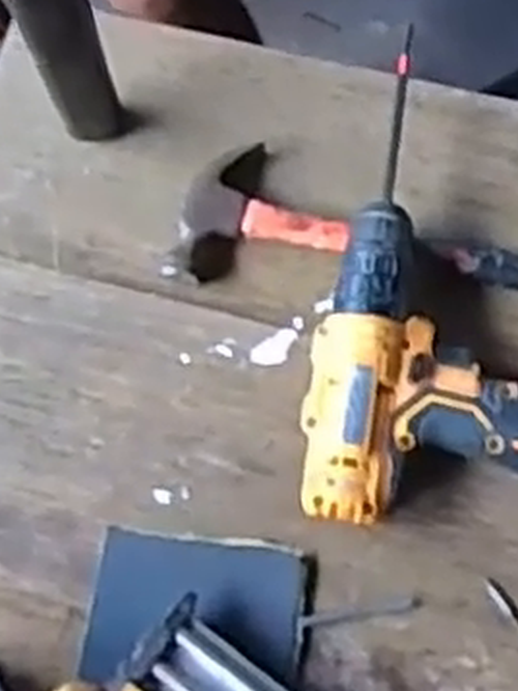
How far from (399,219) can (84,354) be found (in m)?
0.210

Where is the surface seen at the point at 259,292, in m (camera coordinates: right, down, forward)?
(0.001, -0.033, 0.774)

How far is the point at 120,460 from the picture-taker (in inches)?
29.65

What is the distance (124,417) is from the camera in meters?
0.764

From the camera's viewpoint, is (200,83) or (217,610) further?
(200,83)

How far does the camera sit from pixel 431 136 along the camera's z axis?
31.27 inches

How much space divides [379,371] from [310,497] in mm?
80

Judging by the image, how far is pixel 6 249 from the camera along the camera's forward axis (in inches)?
31.00

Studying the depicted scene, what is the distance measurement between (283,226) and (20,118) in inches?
7.68

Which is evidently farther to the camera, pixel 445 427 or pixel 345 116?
pixel 345 116

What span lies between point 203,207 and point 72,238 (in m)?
0.087

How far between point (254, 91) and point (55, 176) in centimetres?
14.4

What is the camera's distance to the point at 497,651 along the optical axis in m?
0.716

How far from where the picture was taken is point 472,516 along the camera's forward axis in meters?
0.739

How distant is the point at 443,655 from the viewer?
0.716m

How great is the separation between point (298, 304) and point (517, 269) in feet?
0.447

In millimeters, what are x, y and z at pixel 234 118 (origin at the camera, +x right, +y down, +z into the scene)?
(-16, -151, 820)

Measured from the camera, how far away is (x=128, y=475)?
2.466ft

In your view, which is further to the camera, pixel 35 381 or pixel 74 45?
pixel 35 381

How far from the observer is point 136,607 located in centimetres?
70.5

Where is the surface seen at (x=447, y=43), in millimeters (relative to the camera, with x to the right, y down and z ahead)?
(202, -323, 1295)
